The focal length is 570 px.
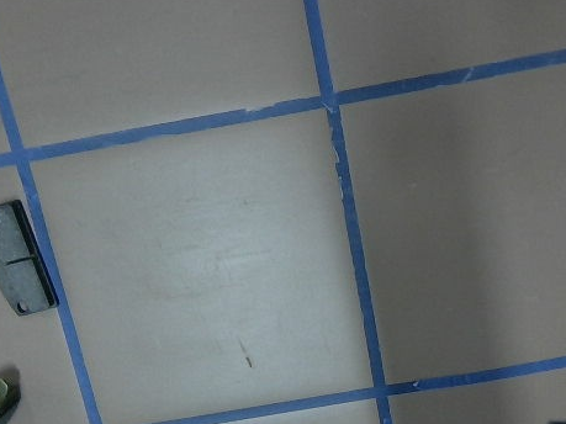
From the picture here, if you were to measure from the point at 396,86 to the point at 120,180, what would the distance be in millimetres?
221

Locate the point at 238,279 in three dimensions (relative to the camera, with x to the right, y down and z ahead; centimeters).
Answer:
(-3.5, 5.4, 45.7)

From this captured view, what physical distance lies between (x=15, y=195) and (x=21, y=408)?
181 millimetres

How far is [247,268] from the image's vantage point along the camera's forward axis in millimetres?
455

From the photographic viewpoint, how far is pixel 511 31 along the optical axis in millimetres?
409

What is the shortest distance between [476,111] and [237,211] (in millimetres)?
196

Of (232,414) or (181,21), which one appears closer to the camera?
(181,21)

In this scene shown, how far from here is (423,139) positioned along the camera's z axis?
0.428 m

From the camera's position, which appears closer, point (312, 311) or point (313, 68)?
point (313, 68)

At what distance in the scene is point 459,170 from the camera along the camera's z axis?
0.430 metres

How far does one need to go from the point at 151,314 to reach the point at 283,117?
190 millimetres

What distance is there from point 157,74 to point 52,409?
29.1 centimetres

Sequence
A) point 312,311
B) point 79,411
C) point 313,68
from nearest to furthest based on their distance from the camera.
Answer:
point 313,68 < point 312,311 < point 79,411

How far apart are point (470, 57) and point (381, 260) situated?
0.545ft

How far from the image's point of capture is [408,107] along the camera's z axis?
1.392ft

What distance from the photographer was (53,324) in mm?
474

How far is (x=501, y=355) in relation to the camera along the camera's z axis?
0.454 m

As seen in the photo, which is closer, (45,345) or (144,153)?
(144,153)

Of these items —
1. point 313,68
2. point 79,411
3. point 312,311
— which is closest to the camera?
point 313,68

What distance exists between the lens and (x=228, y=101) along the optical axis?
43.3cm

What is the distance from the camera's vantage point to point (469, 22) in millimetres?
410

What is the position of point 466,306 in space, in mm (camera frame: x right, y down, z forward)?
(147, 76, 448)

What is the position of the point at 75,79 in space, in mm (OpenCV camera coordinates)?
(-153, -98, 438)
